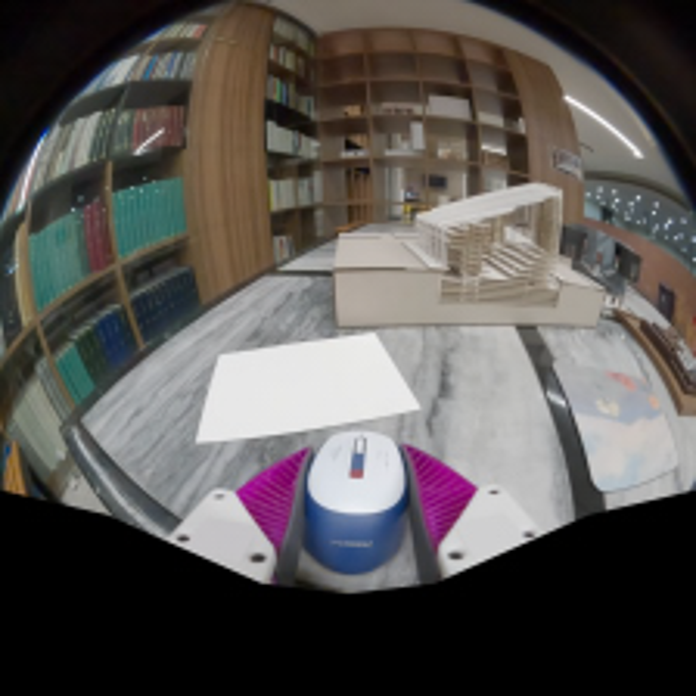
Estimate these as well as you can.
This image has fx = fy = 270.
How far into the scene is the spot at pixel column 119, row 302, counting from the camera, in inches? Close to 31.7 in.
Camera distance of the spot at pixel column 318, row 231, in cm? That's 308.5 cm.
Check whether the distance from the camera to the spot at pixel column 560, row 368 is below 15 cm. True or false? false
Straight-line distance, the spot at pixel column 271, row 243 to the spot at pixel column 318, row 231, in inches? Somewhere around 53.5 in.
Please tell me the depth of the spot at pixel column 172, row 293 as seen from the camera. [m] It's 1.083 m away.
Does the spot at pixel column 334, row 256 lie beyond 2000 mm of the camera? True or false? false
